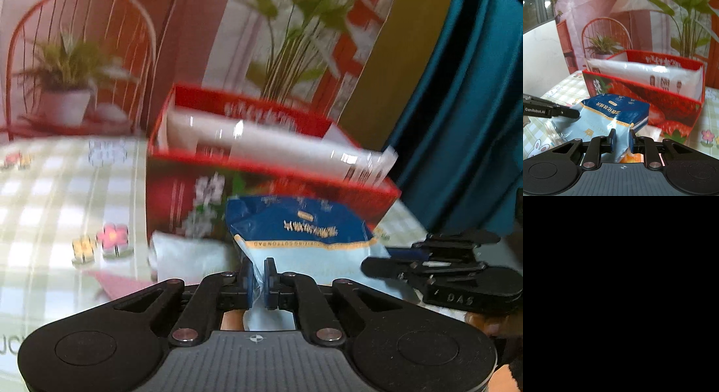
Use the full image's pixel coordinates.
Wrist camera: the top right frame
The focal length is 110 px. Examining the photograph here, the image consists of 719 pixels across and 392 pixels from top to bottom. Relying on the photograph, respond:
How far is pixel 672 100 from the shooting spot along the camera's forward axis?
17.3cm

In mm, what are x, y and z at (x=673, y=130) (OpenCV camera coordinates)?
(108, 66, 208)

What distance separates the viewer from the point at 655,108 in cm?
20.7

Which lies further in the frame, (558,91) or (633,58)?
(558,91)

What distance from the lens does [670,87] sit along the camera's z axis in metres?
0.176

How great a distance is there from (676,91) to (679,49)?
382mm

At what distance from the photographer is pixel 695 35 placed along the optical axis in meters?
0.349

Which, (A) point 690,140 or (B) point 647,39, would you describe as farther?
(B) point 647,39

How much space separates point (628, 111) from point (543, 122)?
35.8cm

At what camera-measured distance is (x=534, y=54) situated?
834 mm

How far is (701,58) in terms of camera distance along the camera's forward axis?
1.271 ft

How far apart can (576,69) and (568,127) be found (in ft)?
2.961

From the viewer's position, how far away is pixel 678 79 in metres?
0.164

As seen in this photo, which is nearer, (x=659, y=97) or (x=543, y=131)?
(x=659, y=97)

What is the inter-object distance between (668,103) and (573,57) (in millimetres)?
931

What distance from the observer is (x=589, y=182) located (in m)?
0.040

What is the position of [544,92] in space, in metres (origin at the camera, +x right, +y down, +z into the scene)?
(-0.864, -0.075, 1.069)
